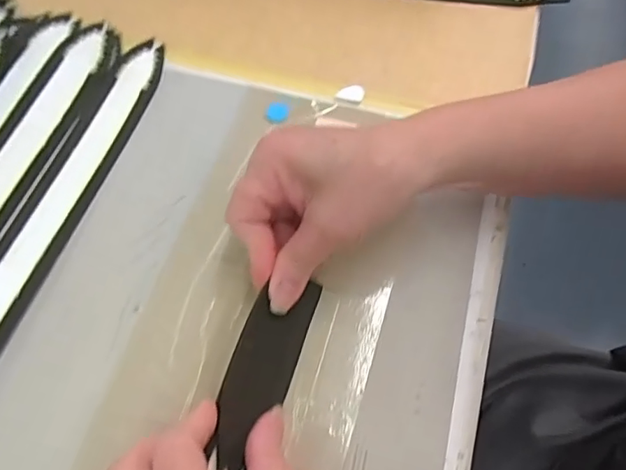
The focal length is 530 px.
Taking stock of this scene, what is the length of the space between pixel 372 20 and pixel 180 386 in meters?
0.315

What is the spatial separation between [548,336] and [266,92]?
35.5 cm

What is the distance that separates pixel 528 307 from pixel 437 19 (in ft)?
3.424

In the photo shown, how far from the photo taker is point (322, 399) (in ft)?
0.919

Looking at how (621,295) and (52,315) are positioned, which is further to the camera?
(621,295)

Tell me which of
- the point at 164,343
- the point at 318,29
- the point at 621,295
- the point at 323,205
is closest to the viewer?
the point at 323,205

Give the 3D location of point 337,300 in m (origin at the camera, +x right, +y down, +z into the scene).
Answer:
(0.014, 0.039, 0.308)

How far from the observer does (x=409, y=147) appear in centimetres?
27.1

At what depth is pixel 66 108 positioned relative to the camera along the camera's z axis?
359 mm

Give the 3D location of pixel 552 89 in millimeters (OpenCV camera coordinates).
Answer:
(131, -78, 294)

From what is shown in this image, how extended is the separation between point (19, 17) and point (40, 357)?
27.7 centimetres

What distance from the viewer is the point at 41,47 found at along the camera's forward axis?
1.242 ft

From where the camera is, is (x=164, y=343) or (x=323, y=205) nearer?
(x=323, y=205)

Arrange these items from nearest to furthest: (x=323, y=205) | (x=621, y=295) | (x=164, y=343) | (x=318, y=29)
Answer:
(x=323, y=205)
(x=164, y=343)
(x=318, y=29)
(x=621, y=295)

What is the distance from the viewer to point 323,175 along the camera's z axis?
0.866 feet

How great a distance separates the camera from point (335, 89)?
15.37 inches

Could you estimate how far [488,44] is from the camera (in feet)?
1.369

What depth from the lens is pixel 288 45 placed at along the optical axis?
412 millimetres

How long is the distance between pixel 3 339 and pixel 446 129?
0.267 meters

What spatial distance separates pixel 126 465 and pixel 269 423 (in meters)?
0.070

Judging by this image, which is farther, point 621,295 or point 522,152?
point 621,295

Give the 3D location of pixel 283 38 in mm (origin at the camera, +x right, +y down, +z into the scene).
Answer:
(-23, -151, 417)

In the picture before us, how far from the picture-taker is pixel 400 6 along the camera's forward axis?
17.19 inches
